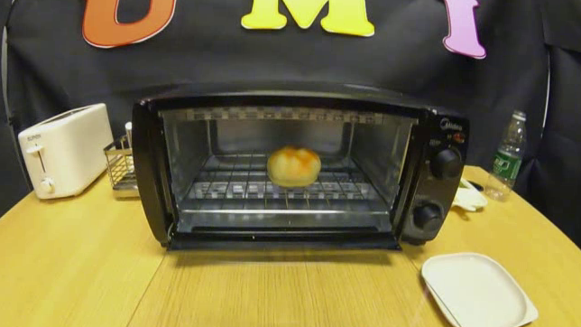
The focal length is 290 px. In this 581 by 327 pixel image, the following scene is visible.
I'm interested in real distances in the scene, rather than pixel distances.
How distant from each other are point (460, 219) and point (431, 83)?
1.530 feet

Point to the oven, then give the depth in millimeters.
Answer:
(436,189), 276 millimeters

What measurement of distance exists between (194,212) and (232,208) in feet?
0.14

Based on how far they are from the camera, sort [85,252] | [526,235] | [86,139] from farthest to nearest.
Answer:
[86,139], [526,235], [85,252]

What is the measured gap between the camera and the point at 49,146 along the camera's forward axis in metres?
0.35

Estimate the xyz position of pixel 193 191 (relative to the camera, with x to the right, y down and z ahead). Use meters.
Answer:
(-0.121, 0.035, 0.344)

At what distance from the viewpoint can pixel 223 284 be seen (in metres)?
0.25

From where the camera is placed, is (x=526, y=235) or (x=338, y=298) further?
(x=526, y=235)

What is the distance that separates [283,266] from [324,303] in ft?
0.22

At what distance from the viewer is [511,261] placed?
29.0 cm

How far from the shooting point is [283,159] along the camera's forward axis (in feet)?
1.14

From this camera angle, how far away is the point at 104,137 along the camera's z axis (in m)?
0.51

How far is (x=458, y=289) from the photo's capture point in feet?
0.79

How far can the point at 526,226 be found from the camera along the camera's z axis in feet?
1.26

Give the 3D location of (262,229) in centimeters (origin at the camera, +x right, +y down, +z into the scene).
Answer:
(-3.0, 8.0, 30.1)

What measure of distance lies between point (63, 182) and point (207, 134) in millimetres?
274

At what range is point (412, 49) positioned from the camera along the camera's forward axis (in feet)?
2.15

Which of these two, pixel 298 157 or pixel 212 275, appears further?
pixel 298 157

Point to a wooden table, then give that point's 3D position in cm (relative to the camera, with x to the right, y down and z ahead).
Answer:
(42, 294), at (-28.0, 14.2, 20.0)
